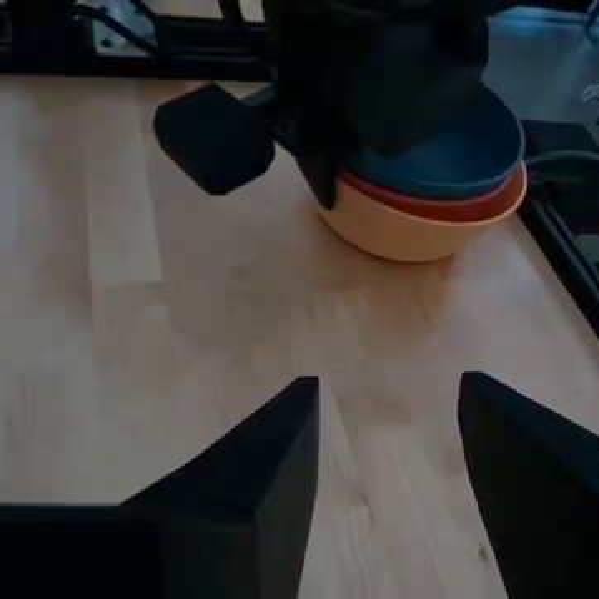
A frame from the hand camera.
1. How far ahead, along the approach direction, is the dark teal bowl near (461, 163) from the gripper fingers, in inches? Roughly is fine.
13
2. The dark teal bowl near (461, 163) sits on which side of the fingers, left or right?
right
3. In the robot's wrist image, does the tool tip move up or down to aim at the dark teal bowl near (461, 163)?
up
